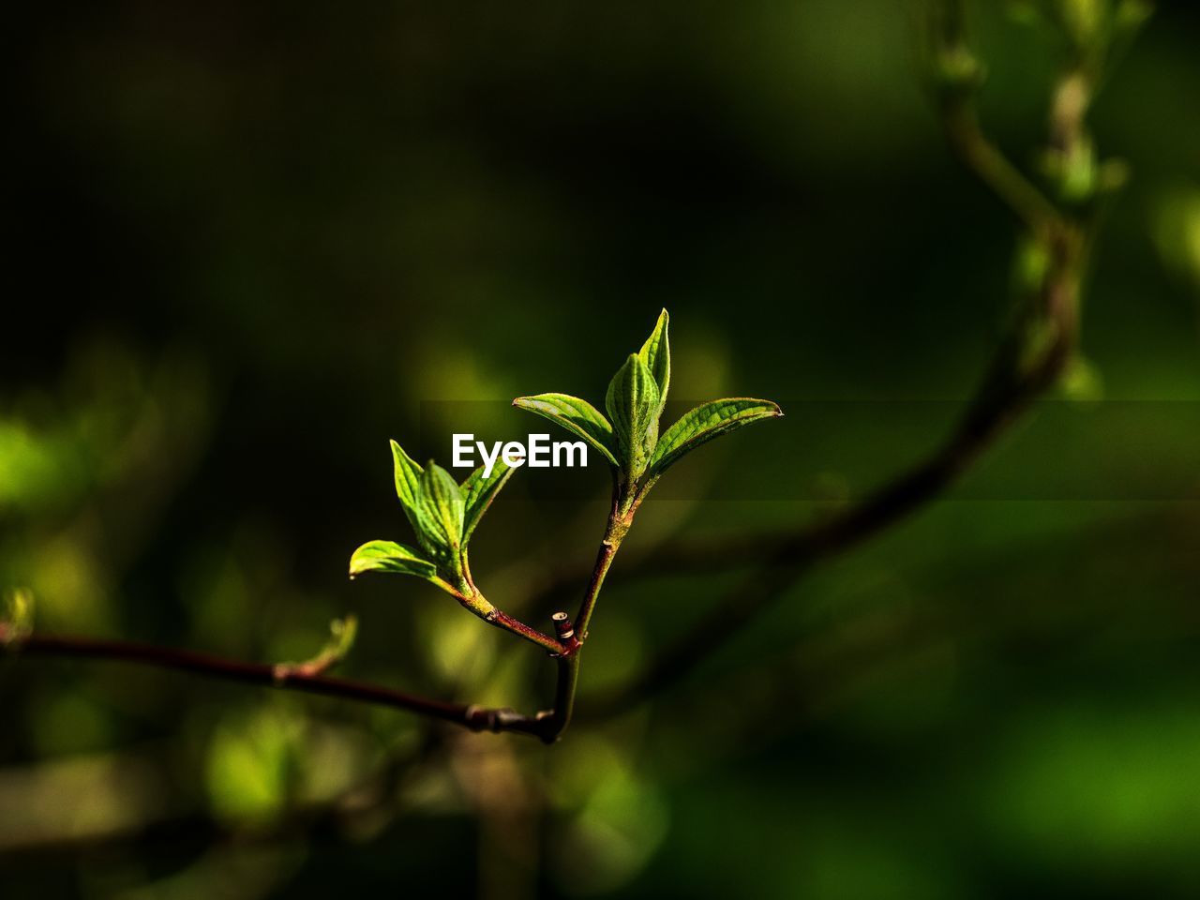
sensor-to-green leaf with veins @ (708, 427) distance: 10 inches
